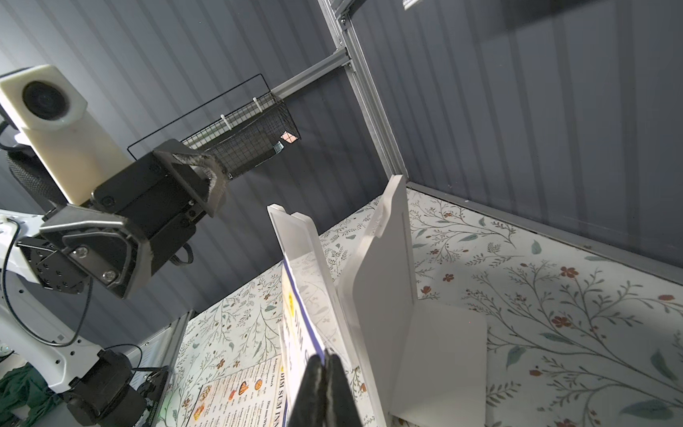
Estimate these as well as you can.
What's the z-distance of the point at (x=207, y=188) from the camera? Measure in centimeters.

The z-distance from the camera to the point at (x=207, y=188) is 22.7 cm.

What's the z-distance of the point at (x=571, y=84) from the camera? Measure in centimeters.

The z-distance from the camera to the point at (x=571, y=84) is 34.1 cm.

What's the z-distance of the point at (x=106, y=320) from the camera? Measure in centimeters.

The z-distance from the camera to the point at (x=106, y=320) is 69.2 cm.

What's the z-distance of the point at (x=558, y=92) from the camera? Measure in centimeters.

The z-distance from the camera to the point at (x=558, y=92) is 35.8 cm.

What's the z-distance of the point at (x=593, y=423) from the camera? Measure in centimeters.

The z-distance from the camera to the point at (x=593, y=423) is 24.0 cm.

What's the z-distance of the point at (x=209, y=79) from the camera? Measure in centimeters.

The z-distance from the camera to the point at (x=209, y=79) is 63.5 cm.

